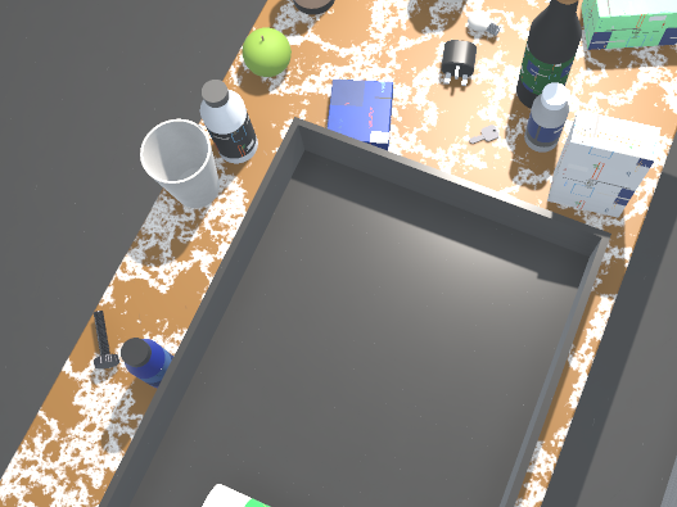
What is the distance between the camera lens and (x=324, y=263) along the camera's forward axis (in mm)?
1067

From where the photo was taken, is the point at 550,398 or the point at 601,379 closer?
the point at 550,398

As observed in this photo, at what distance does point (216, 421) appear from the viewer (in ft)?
3.335

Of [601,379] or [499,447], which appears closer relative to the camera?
[499,447]

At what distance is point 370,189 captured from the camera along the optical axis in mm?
1094

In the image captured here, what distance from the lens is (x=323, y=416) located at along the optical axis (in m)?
1.009

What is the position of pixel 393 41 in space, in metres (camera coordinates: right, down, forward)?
(0.075, -0.287, 1.162)

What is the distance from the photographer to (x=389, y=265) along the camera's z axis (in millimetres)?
1060

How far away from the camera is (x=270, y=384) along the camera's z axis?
1.025 meters

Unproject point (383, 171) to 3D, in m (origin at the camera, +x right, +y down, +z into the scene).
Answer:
(0.056, -0.102, 1.071)

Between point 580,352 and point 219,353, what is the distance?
1.402 ft

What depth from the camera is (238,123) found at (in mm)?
1034

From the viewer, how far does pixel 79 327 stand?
1824 mm

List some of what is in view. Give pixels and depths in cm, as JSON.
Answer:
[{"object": "box", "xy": [636, 8], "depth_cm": 106.3}, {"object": "bulb", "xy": [482, 22], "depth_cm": 113.4}]

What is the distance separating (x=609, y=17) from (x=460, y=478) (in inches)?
23.26

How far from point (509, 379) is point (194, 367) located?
0.369 metres

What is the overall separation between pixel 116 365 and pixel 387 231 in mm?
364
